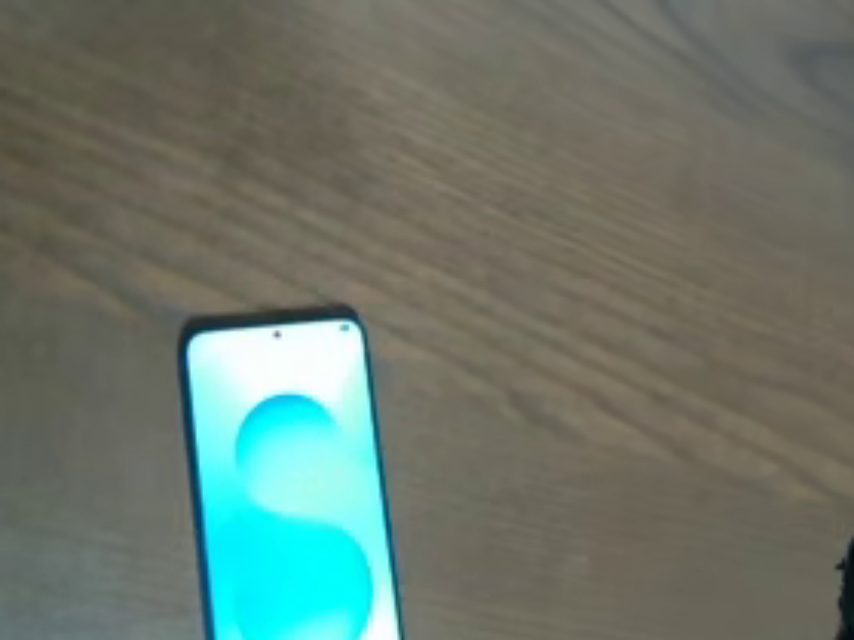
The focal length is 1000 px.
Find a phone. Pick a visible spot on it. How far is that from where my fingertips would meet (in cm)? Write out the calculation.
Where the fingertips would meet: at (390, 595), depth ≈ 9.5 cm
Phone: at (286, 470), depth ≈ 37.3 cm
Ahead = object depth − fingertip depth = 37.3 − 9.5 = 27.8 cm
Right of the fingertips ≈ -4.2 cm
Down from the fingertips ≈ 5.1 cm
Total distance = √(ahead² + right² + down²) = √(27.8² + (-4.2)² + 5.1²) = 28.6 cm
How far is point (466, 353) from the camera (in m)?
0.43
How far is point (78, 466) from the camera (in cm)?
34.7
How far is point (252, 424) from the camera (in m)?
0.37
